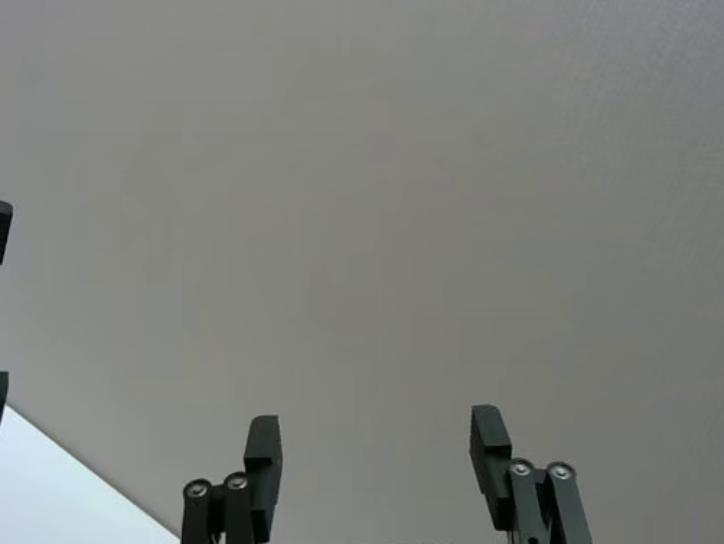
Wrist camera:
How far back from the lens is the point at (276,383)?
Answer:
around 312 mm
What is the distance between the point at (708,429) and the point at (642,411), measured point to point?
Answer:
around 24 mm
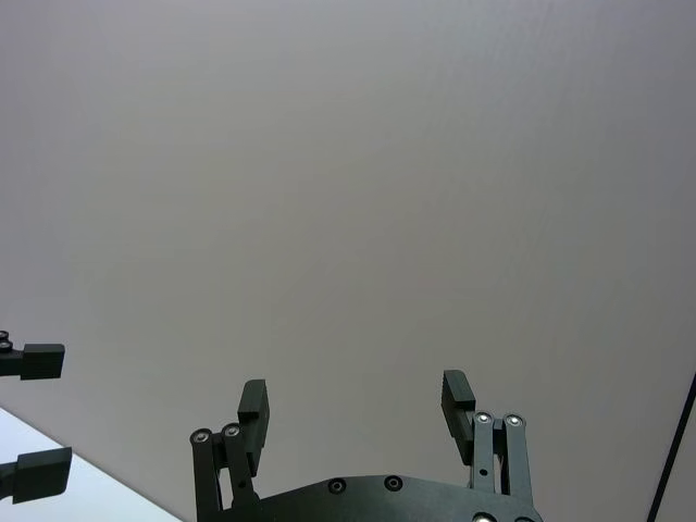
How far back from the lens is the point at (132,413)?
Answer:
around 418 mm
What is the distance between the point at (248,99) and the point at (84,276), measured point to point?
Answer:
around 255 mm
